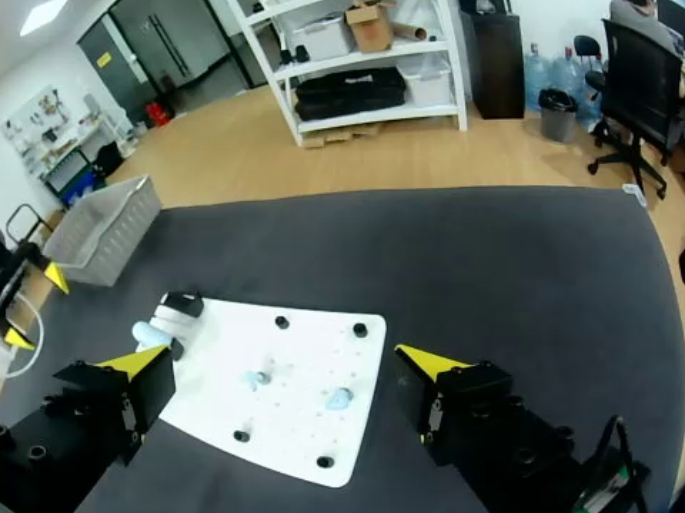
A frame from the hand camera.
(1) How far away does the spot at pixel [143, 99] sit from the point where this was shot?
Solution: Around 3.529 m
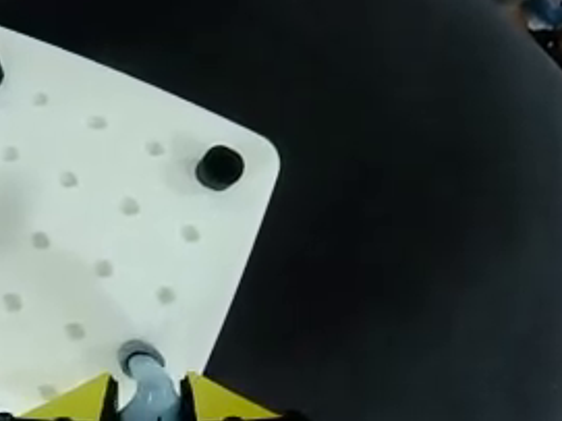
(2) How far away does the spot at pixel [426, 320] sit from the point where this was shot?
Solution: Around 0.171 m
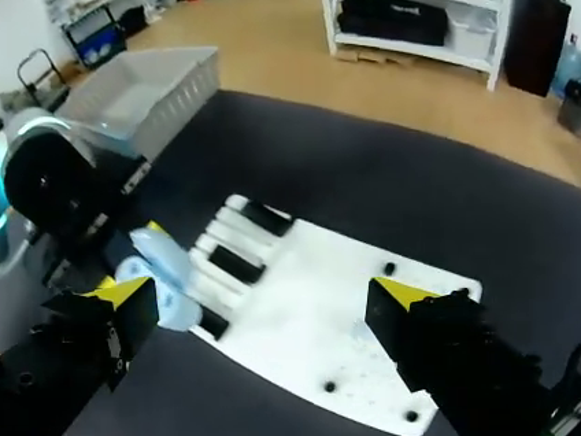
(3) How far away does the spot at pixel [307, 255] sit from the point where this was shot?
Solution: Around 0.290 m
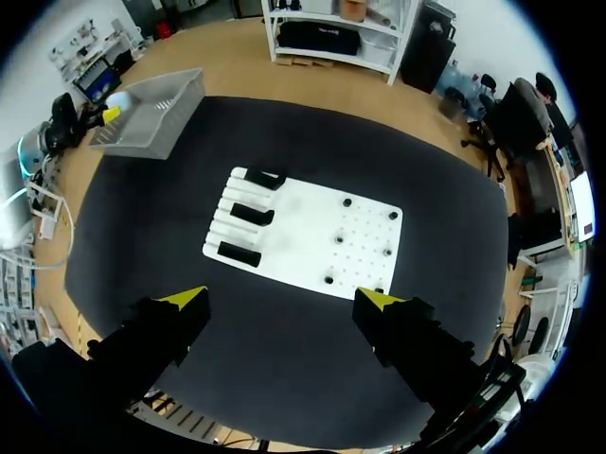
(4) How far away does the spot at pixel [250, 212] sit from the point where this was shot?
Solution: Around 0.288 m
